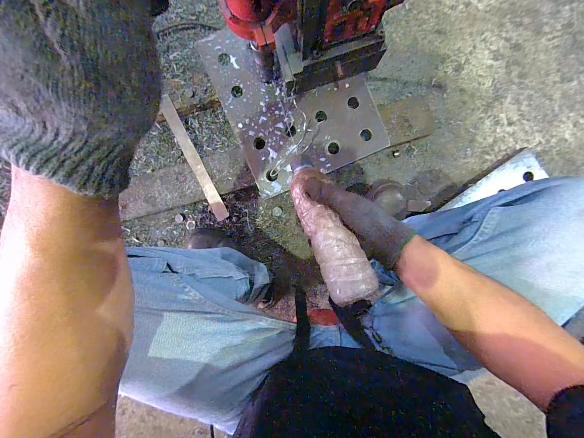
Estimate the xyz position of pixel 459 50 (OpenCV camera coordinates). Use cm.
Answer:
(42.2, -42.5, 63.3)

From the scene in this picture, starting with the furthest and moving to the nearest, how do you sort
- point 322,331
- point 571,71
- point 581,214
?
1. point 571,71
2. point 322,331
3. point 581,214

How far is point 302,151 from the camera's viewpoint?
1.796 feet

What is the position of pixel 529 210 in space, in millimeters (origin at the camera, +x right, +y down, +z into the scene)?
(263, -9, 278)

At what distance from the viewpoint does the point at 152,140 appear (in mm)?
635

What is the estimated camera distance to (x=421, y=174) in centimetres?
64.3

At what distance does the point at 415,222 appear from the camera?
470mm

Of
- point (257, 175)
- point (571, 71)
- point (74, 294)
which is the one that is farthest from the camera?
point (571, 71)

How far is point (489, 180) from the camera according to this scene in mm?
621

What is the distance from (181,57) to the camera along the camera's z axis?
0.62 meters

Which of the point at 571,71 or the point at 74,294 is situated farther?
the point at 571,71

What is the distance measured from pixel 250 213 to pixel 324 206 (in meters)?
0.35

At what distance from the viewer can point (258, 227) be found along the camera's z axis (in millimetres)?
655

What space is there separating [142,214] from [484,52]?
0.94 metres

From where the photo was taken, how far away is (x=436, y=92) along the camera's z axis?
633mm

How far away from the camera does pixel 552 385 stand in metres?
0.22

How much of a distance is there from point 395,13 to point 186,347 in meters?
0.83

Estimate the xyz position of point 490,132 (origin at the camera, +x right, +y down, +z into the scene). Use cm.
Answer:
(51.0, -22.2, 64.4)

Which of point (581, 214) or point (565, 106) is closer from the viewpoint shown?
point (581, 214)

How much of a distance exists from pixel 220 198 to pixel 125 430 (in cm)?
67.6

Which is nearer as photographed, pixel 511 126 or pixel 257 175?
pixel 257 175

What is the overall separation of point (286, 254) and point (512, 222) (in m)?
0.47

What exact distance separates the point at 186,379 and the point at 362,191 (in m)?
0.48
